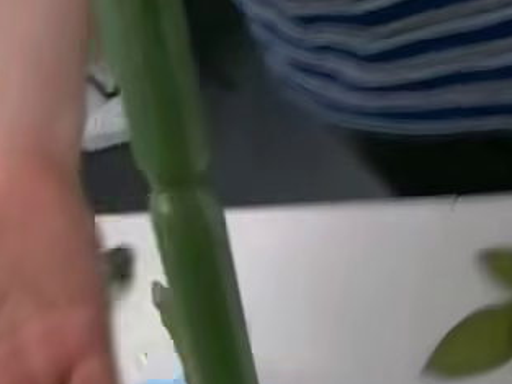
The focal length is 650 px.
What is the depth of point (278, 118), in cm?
200.3
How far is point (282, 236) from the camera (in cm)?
60.5
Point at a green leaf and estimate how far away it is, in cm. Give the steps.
Position in the image: (486, 337)
Edge pixels: (465, 317), (479, 373)
Size in pixels = √((479 − 465)² + (373 − 317)²) = 58 px
Real size ≈ 3.8 cm
Distance from the camera = focal length × real size / size in pixels = 650 × 3.8 / 58 = 42.6 cm
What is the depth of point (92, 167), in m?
2.506
